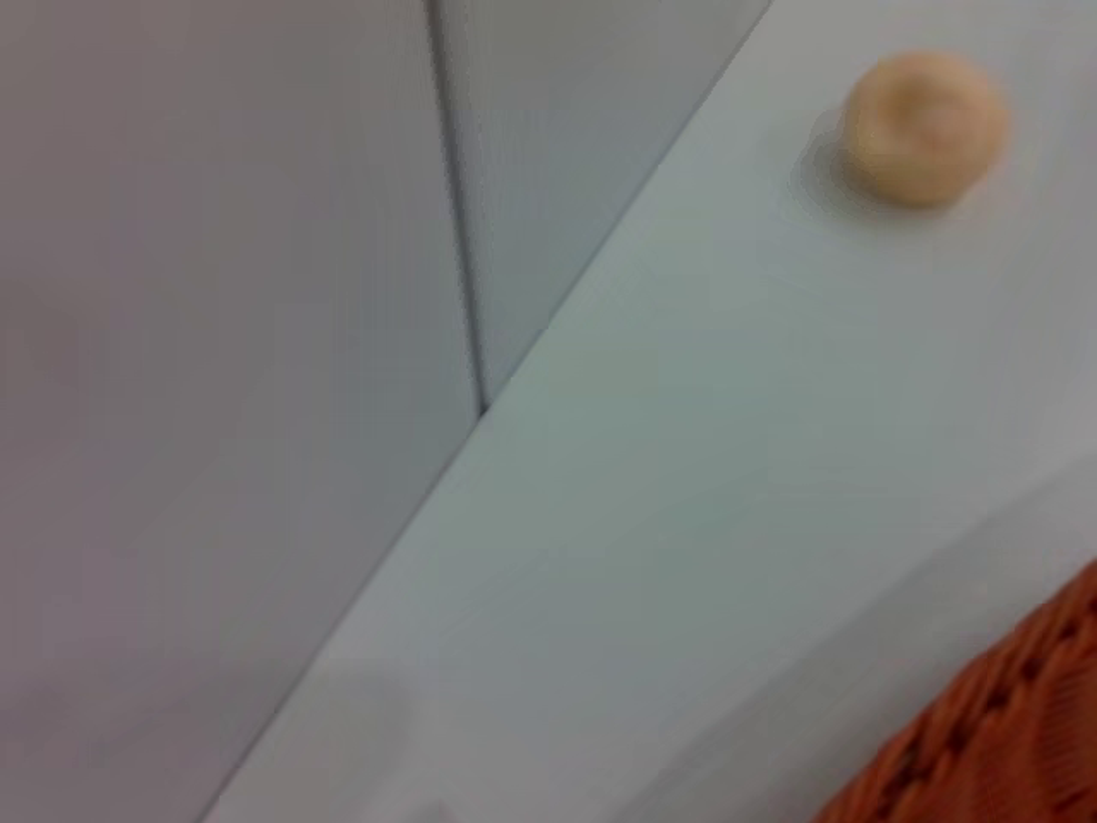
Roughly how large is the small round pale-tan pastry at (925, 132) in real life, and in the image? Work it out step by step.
True span ~ 6.3 cm
Edges: (866, 72), (976, 183)
Apparent span = sqrt((976 - 866)**2 + (183 - 72)**2) = 156 px
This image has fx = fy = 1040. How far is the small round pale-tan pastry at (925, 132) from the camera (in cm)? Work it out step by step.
Distance from the camera = focal length * true span / apparent span = 1040 * 6.3 / 156 = 42.0 cm
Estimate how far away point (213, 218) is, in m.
0.188
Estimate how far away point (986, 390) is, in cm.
38.5
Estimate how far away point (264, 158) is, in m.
0.194
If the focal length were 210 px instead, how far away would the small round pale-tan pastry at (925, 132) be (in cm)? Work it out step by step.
Distance from the camera = focal length * true span / apparent span = 210 * 6.3 / 156 = 8.5 cm
